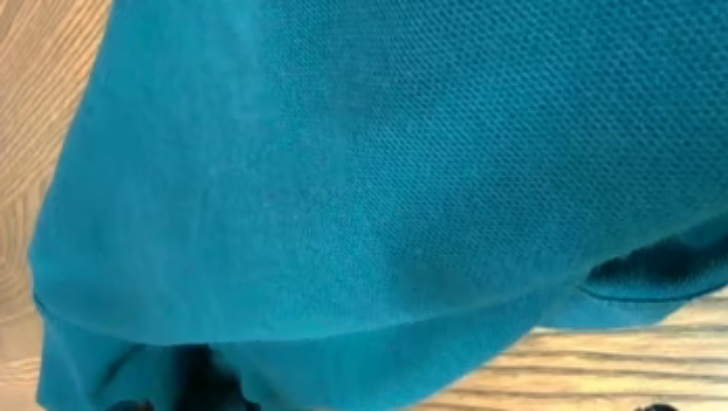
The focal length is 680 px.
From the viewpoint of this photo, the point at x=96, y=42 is 34 cm away.
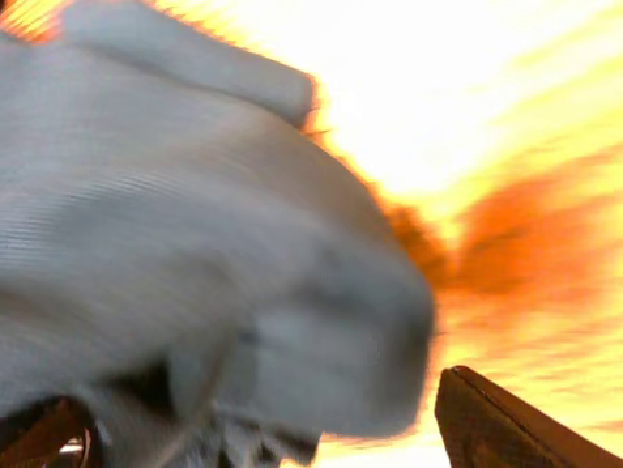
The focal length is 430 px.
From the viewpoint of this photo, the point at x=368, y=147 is 13 cm away.
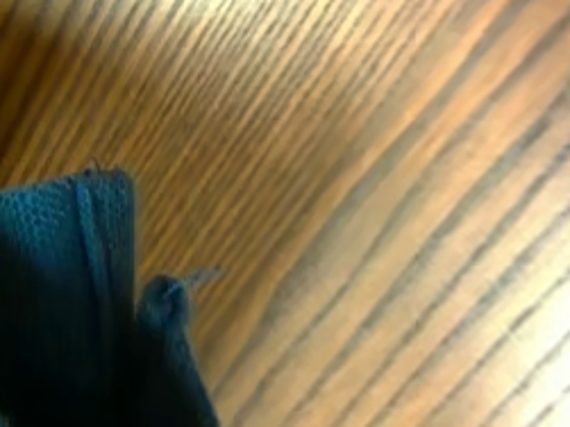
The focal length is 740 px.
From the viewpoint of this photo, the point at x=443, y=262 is 20 cm away.
